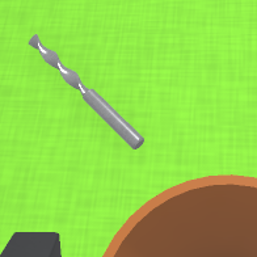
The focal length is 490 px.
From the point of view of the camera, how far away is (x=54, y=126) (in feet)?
0.94

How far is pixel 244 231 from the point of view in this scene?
0.18 m

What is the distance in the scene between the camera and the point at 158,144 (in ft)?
0.88

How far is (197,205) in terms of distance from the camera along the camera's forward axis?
0.531 feet
